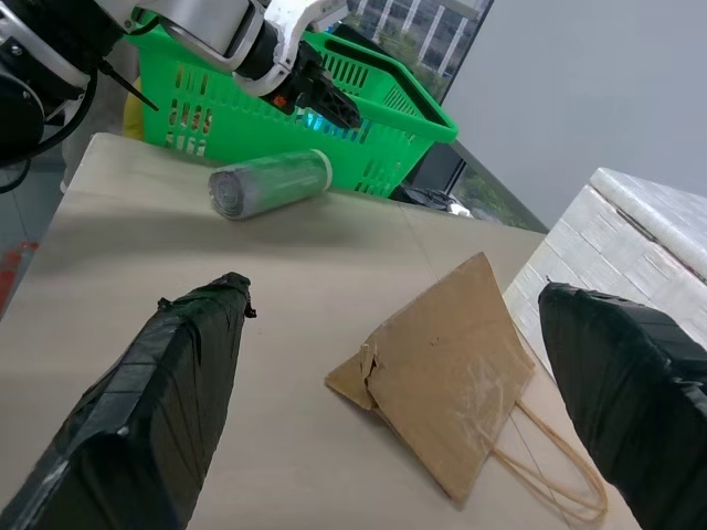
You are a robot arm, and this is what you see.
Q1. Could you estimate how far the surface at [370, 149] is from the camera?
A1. The depth is 524 mm.

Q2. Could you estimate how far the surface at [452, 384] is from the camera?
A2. The depth is 307 mm.

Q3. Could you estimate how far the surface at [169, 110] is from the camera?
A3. The depth is 460 mm.

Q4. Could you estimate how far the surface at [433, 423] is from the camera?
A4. The depth is 285 mm.

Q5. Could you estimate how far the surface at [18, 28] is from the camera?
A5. The depth is 245 mm.

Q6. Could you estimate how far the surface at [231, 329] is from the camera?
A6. The depth is 90 mm.

